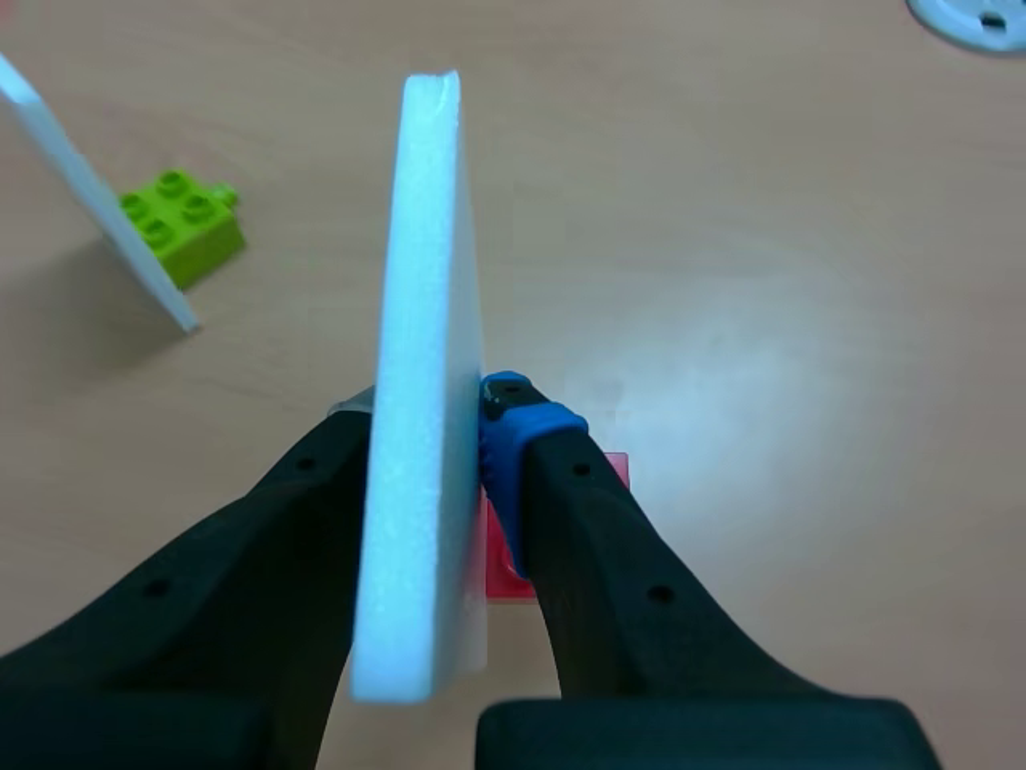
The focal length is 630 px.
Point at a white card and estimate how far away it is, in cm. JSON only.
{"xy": [420, 403], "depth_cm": 7.4}
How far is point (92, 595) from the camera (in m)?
0.183
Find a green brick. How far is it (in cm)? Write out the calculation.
Location: (181, 230)
Edge pixels: (160, 174), (222, 264)
Size in the image = √((222 - 160)² + (264 - 174)²) = 109 px
Real size ≈ 3.8 cm
Depth = focal length × real size / size in the image = 630 × 3.8 / 109 = 22.0 cm
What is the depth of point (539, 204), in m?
0.255
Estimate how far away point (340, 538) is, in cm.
9.4
